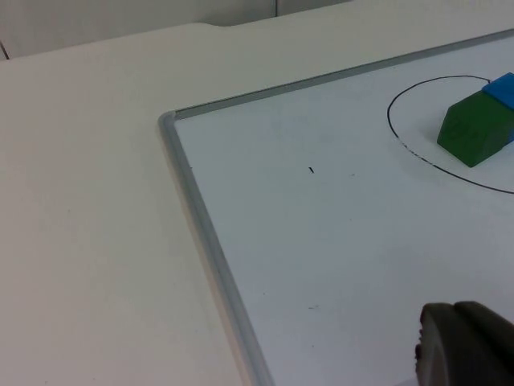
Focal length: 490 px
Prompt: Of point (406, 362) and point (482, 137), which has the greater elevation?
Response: point (482, 137)

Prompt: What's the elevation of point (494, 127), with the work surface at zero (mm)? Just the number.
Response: 53

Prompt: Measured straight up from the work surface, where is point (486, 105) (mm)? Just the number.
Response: 56

